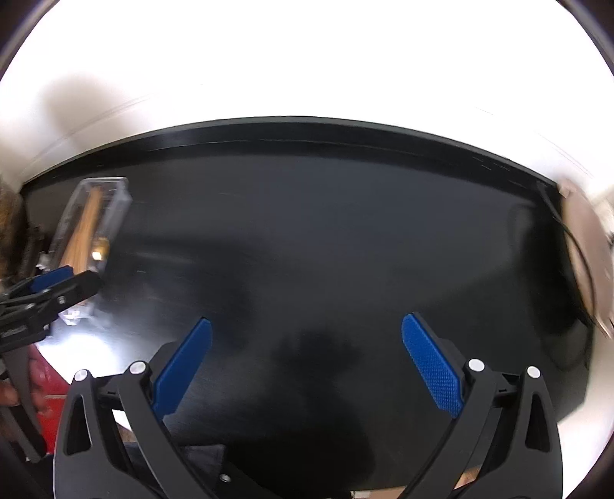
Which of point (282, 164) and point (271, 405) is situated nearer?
point (271, 405)

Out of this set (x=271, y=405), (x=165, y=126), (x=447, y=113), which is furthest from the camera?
(x=165, y=126)

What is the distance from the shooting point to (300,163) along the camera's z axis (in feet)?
1.105

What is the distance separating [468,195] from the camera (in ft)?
1.039

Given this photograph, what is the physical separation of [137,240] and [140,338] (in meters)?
0.152

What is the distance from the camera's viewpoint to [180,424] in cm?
21.1

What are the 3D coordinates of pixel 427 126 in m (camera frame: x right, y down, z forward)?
(0.196, -0.212, 0.298)

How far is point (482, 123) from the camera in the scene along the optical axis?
0.833ft

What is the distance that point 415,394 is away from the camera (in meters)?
0.222

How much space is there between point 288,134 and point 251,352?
32.1cm

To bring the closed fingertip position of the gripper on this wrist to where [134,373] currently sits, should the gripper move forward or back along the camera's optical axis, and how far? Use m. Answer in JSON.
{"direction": "back", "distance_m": 0.068}

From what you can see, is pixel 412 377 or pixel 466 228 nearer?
pixel 412 377

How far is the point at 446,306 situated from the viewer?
0.258 m

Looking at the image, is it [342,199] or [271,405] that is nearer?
[271,405]

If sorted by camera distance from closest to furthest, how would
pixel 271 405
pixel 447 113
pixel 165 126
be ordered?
pixel 271 405 → pixel 447 113 → pixel 165 126

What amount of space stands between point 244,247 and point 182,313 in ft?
0.388

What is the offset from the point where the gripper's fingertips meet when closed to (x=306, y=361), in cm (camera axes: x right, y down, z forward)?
(-0.1, 7.8, 11.3)

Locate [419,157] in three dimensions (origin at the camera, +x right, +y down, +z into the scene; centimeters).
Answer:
(19.3, -17.1, 34.3)

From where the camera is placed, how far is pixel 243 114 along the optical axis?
32.0cm

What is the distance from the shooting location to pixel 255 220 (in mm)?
304

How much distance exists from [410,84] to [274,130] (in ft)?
0.726

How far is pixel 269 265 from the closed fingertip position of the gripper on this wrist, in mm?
161

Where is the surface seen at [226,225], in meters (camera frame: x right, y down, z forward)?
(-0.107, -0.044, 0.302)

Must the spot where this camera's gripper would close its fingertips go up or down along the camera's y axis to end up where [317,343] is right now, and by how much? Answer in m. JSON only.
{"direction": "down", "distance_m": 0.058}

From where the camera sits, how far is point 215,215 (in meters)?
0.309

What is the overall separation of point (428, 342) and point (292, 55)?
1.110 ft

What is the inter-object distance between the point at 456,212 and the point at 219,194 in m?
0.361
